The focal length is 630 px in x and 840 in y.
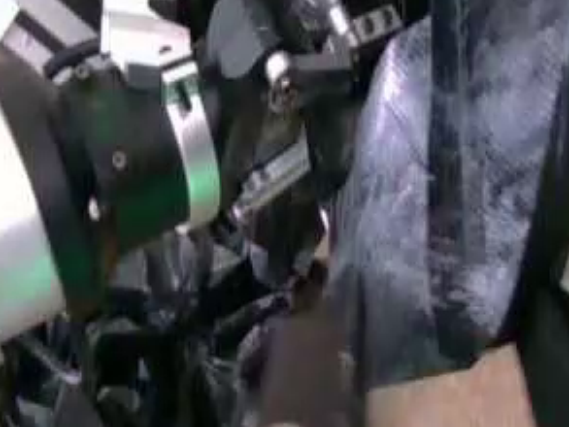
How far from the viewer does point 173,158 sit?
0.243 metres

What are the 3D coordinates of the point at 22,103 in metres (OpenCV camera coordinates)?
(-0.083, -0.025, 0.218)

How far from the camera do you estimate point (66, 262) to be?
0.728ft

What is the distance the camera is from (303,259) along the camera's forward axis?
791 millimetres

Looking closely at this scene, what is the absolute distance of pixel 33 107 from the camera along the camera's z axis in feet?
0.720

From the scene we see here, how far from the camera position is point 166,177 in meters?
0.242

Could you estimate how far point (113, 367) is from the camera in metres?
0.838

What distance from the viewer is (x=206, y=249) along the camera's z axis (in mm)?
838

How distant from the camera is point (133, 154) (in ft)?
0.768

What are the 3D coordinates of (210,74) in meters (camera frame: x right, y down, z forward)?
(-0.027, -0.039, 0.249)

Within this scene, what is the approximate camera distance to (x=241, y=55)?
9.56 inches

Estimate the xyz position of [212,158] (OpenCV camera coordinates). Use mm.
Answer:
(-26, -15, 249)
